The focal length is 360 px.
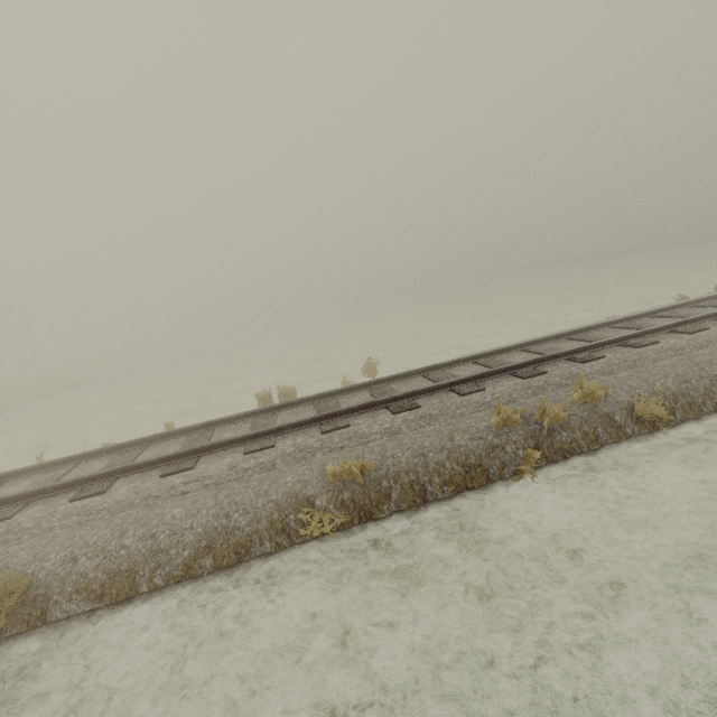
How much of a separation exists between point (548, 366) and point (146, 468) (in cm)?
827

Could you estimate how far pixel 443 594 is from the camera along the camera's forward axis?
4.35 metres

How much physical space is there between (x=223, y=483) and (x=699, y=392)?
322 inches

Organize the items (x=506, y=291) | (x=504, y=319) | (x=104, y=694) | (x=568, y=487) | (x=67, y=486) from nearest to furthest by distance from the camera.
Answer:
(x=104, y=694) < (x=568, y=487) < (x=67, y=486) < (x=504, y=319) < (x=506, y=291)

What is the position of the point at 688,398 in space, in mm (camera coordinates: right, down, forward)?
(5633, 679, 6121)

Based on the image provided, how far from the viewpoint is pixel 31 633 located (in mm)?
4309

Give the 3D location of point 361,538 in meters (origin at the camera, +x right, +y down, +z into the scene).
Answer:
(0.04, 2.50, 4.98)

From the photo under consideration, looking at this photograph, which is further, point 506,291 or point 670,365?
point 506,291

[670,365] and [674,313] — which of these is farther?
[674,313]

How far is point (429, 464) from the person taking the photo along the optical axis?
17.7 ft

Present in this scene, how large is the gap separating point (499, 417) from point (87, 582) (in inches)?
241

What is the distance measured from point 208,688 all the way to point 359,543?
2.18m

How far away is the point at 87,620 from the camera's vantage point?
441cm

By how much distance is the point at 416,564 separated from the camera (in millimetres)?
4793

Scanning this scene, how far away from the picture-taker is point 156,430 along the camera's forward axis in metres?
13.6

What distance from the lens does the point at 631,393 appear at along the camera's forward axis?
6.25m

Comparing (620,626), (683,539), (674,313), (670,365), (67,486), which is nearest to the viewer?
(620,626)

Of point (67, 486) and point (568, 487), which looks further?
point (67, 486)

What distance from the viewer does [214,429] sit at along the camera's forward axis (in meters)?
8.11

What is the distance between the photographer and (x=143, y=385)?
23047mm

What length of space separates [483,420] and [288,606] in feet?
13.2
